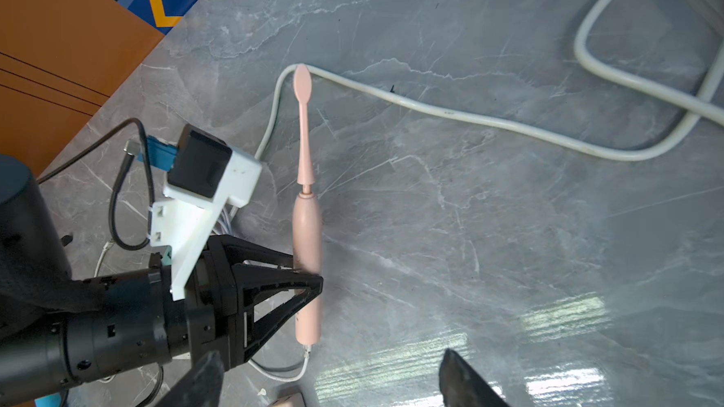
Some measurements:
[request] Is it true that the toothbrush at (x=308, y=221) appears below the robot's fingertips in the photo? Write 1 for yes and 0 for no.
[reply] 0.
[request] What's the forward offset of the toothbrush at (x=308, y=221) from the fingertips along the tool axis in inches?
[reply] 5.1 inches ahead.
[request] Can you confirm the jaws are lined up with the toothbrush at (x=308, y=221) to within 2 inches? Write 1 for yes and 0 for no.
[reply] 1
